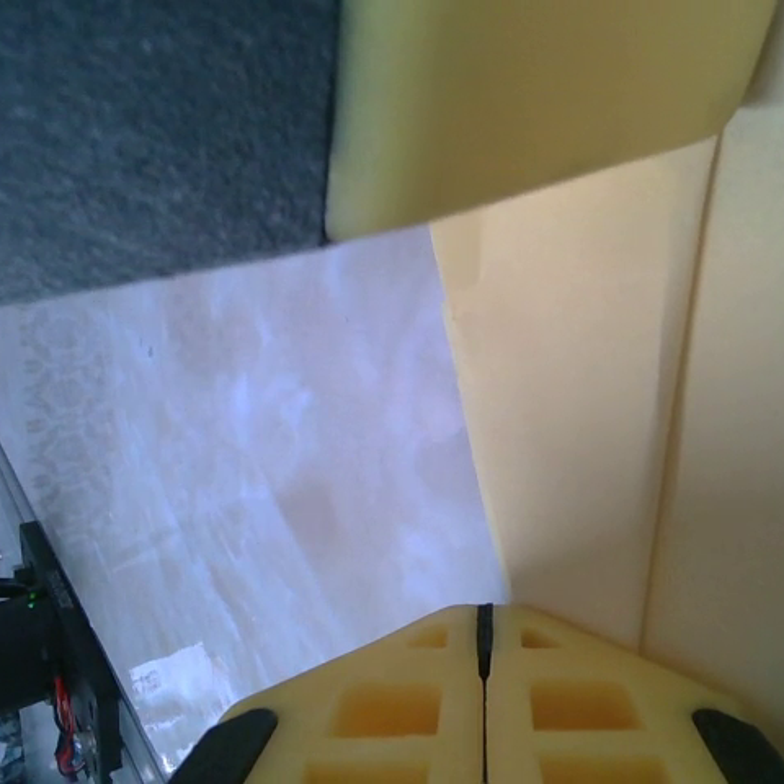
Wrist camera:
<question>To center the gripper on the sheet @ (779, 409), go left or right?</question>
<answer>right</answer>
